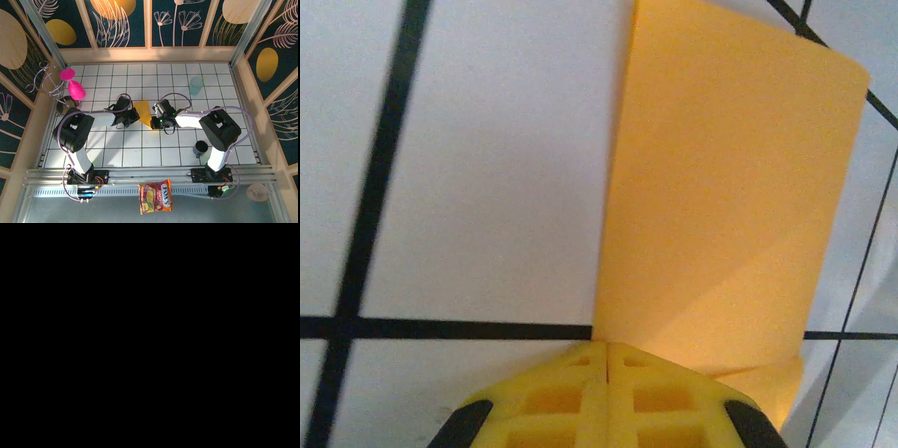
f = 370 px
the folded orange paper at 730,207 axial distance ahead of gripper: 3 cm
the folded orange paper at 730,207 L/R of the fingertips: Right
